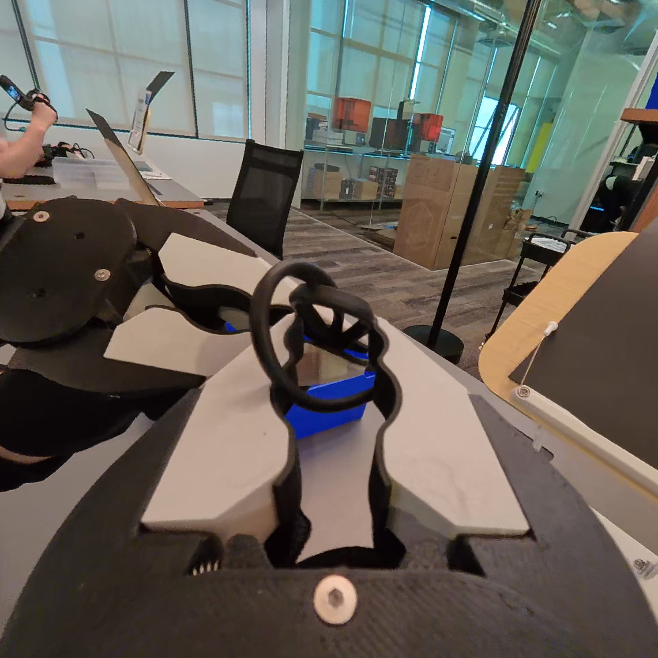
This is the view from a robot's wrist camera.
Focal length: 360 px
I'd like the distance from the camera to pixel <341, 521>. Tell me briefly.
Roughly 39.8cm from the viewpoint.
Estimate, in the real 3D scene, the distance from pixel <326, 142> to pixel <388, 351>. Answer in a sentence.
My estimate is 564.7cm.
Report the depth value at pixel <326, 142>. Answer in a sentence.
The camera is 515.0cm from pixel <326, 142>.
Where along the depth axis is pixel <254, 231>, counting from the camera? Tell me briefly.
169.1cm, roughly.
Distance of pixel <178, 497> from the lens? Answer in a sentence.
I'd estimate 6.5cm.
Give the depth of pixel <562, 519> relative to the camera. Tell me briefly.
6.1cm.
